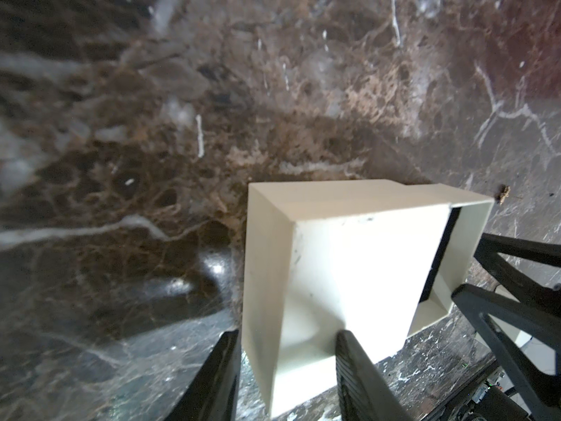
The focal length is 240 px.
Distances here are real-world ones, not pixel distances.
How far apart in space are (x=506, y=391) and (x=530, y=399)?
0.437 metres

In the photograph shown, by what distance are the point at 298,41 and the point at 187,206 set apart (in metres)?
0.068

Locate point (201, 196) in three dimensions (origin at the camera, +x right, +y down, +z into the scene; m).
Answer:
(-0.029, -0.005, 0.086)

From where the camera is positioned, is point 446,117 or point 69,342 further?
point 446,117

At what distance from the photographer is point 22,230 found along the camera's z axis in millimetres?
67

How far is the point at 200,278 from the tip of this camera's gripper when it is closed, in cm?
4.3

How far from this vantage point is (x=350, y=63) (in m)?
0.096

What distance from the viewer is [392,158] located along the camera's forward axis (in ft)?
0.413

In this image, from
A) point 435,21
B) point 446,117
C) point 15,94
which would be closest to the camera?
point 15,94

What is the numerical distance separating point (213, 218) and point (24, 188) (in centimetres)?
5.1

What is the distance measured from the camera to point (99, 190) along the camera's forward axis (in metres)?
0.072

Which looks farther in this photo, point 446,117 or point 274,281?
point 446,117

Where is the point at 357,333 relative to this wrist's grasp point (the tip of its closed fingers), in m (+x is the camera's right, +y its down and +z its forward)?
(0.029, -0.003, 0.001)

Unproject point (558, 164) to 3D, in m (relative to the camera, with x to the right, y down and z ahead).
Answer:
(0.304, -0.048, 0.250)

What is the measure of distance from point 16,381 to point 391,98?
17.7 centimetres

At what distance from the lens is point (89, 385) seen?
90 mm

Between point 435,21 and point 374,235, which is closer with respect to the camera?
point 374,235

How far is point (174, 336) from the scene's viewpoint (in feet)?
0.329

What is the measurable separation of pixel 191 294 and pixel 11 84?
0.078 meters

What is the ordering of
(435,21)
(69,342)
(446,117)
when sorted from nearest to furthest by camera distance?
(69,342), (435,21), (446,117)

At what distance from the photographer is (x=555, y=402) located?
0.120 metres

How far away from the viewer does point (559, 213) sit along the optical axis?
0.318 m

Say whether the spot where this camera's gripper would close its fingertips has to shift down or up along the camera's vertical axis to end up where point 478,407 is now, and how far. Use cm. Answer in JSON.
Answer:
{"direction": "down", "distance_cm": 26.9}

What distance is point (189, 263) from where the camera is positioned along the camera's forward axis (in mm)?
93

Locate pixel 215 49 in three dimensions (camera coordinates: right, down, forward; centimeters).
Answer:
(-2.0, -4.6, 7.3)

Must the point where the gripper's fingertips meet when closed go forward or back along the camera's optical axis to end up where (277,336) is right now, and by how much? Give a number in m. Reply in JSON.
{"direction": "back", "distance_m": 0.017}

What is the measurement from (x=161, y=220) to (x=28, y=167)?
0.035 meters
